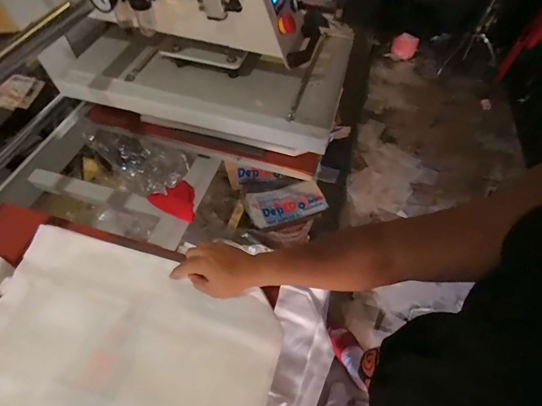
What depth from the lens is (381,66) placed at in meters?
2.41

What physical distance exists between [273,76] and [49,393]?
2.272ft

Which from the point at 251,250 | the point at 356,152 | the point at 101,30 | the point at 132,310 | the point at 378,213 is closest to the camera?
the point at 132,310

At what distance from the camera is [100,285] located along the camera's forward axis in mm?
577

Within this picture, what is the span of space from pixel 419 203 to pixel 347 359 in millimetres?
1024

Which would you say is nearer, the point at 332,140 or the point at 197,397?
the point at 197,397

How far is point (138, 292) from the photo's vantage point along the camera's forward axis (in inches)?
22.70

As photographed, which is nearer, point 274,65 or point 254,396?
point 254,396

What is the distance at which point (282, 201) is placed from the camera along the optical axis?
114.6 cm

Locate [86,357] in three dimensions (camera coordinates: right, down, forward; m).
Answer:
(-0.289, 0.243, 0.522)

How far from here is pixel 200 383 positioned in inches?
19.62

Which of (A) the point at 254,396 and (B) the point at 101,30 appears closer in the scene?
(A) the point at 254,396

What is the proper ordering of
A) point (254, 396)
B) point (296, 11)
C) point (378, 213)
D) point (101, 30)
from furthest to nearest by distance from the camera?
1. point (378, 213)
2. point (101, 30)
3. point (296, 11)
4. point (254, 396)

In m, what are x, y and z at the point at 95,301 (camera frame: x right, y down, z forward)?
(-0.297, 0.167, 0.564)

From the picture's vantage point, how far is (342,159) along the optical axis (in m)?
1.94

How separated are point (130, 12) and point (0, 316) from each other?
23.12 inches

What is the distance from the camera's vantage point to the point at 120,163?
0.96 meters

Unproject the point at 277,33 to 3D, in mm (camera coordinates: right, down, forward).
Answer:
(15, -331, 627)

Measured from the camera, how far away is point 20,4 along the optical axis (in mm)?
744

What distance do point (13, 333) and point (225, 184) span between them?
0.78m

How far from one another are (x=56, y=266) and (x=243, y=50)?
0.54 m

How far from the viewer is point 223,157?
81.5 cm

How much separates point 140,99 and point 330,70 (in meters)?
0.45
